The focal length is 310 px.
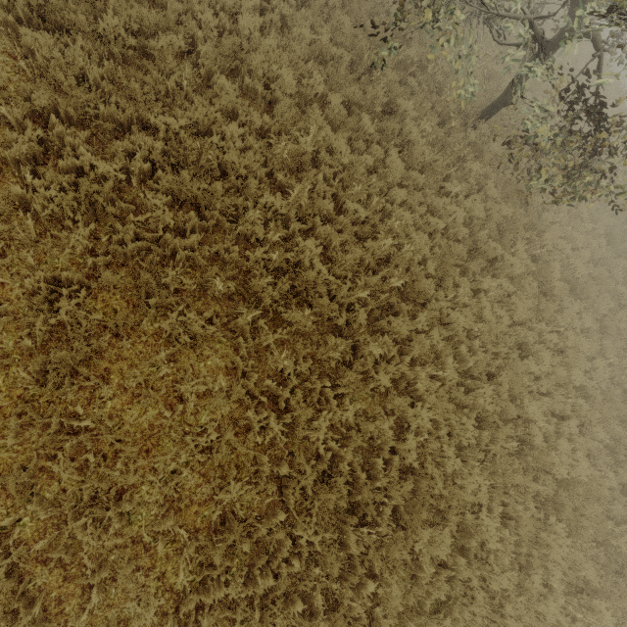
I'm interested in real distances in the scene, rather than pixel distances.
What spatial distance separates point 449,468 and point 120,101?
818 centimetres

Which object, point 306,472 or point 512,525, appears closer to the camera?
point 306,472

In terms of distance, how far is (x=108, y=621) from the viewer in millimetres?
3520

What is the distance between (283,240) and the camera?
19.3ft

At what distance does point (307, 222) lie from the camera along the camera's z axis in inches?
239

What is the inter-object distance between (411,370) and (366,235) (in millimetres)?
2968

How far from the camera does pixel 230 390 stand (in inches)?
189

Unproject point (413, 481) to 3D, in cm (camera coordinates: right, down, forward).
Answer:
(170, 285, 532)

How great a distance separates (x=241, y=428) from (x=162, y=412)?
113 cm

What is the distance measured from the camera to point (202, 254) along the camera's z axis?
16.6 feet

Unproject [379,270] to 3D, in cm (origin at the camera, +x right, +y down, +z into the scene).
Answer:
(141, -91, 670)

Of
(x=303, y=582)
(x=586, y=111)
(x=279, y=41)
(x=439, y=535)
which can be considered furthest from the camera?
(x=279, y=41)

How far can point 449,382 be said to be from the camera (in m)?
6.40

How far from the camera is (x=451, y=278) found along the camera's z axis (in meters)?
7.00

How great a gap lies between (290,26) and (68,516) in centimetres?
1018

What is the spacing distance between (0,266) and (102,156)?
2205 mm

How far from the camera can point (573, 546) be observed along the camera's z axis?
6598 millimetres

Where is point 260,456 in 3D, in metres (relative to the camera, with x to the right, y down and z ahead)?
(-0.77, 2.07, 4.55)

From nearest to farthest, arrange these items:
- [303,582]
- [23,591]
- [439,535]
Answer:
[23,591] → [303,582] → [439,535]

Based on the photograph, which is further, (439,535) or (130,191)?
(439,535)

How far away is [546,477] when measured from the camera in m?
6.51

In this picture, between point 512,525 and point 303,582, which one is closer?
point 303,582

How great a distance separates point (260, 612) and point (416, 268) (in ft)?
21.0
